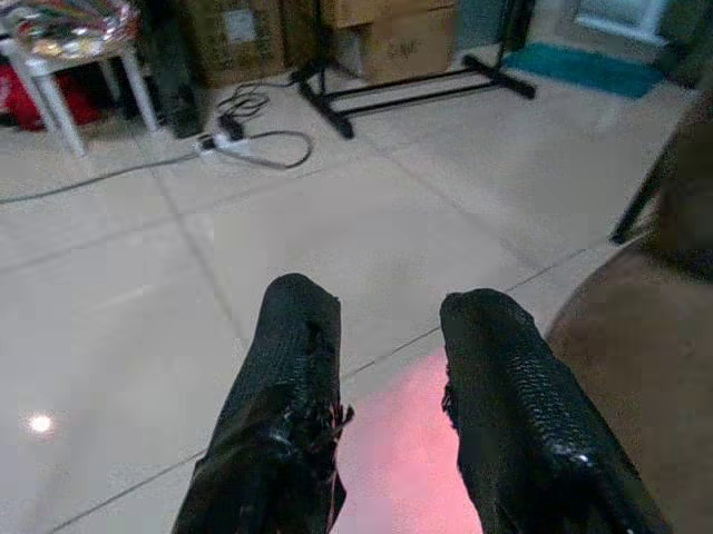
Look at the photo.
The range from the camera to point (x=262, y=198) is 106.7 cm.
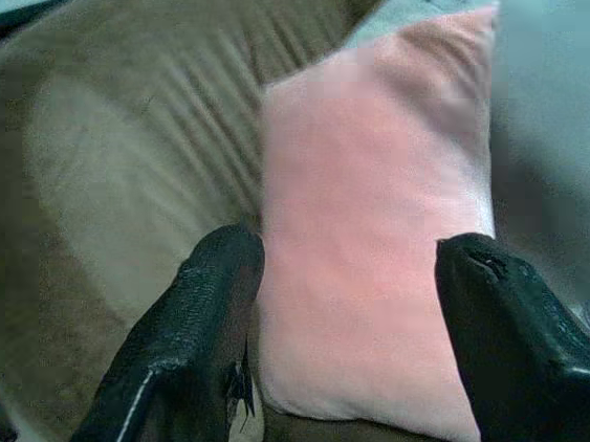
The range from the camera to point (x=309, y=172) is 44.3 cm.
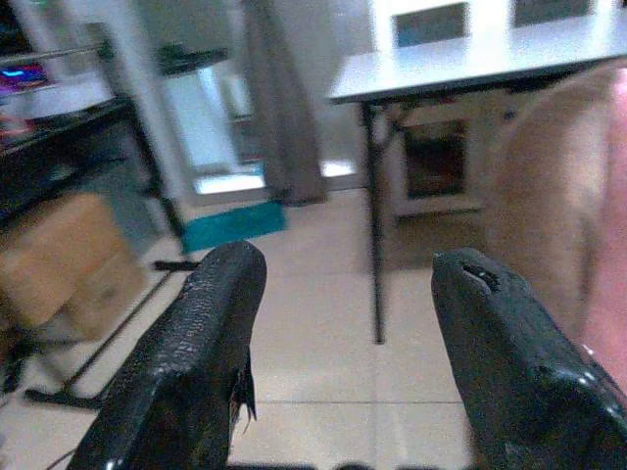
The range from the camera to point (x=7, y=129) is 112.6 cm.
